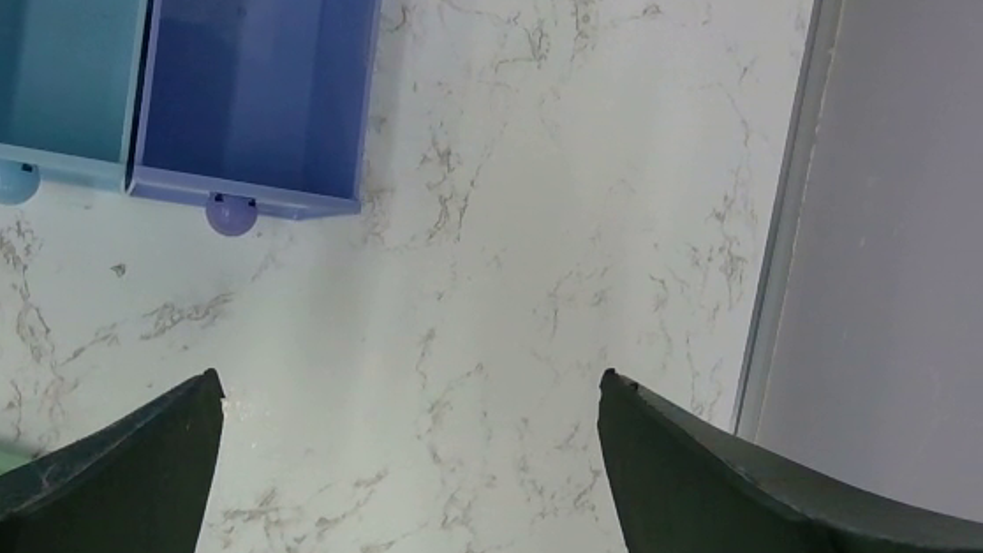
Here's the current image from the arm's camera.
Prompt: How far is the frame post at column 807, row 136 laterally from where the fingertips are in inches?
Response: 11 inches to the right.

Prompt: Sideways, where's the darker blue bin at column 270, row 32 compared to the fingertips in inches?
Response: 2 inches to the left.

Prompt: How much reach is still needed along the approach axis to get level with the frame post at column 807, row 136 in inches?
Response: 12 inches.

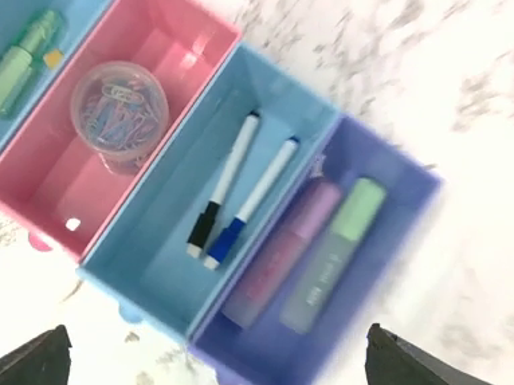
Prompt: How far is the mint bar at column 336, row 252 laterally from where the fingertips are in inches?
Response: 3 inches to the right.

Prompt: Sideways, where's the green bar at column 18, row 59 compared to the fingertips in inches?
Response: 5 inches to the left.

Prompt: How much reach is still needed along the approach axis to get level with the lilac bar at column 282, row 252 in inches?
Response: 6 inches.

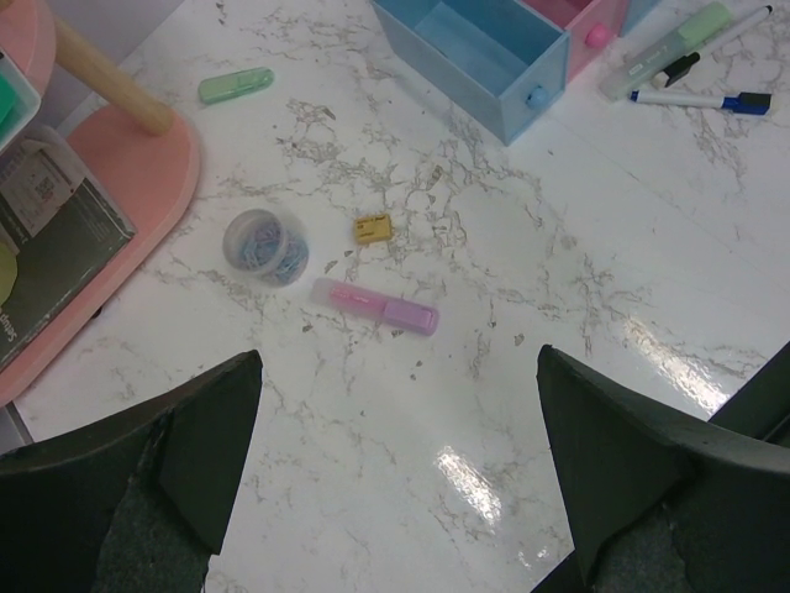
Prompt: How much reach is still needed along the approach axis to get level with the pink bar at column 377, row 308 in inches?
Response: 7 inches.

